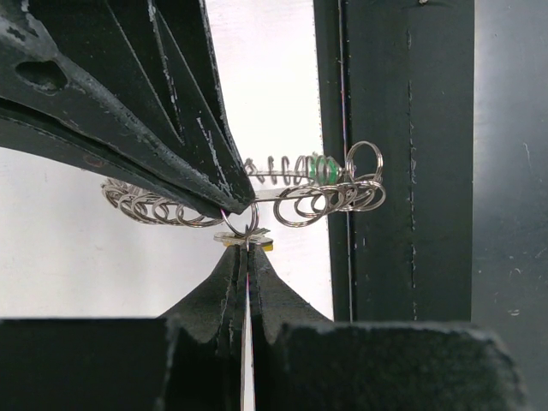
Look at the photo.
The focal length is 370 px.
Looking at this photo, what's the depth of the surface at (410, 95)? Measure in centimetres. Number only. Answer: 37.7
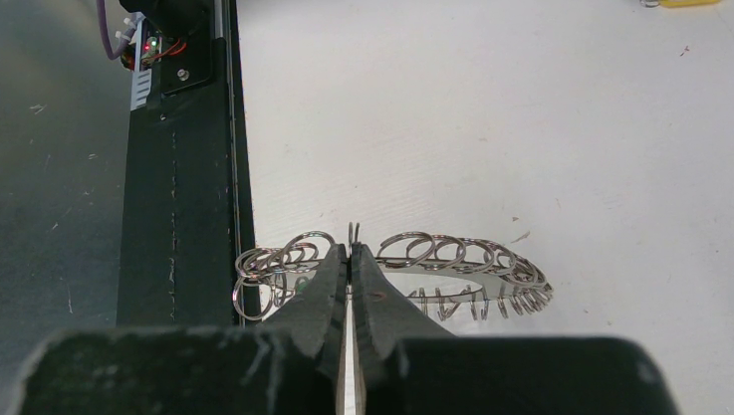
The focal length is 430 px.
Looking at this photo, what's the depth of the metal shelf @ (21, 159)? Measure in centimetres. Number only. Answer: 53.1
